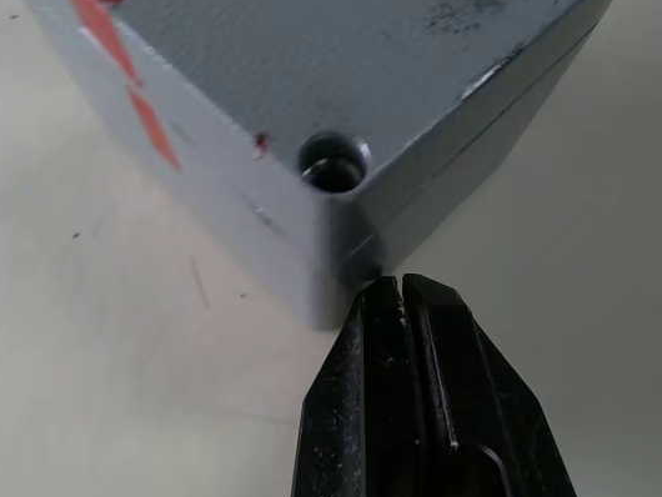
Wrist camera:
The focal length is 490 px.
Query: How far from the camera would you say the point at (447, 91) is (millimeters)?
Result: 60 millimeters
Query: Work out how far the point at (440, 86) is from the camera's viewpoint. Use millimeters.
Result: 60 millimeters
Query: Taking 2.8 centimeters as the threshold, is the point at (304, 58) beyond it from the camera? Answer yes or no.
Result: yes
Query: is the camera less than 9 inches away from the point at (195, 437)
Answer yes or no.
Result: yes
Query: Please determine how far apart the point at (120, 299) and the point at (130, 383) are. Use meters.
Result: 0.019 meters
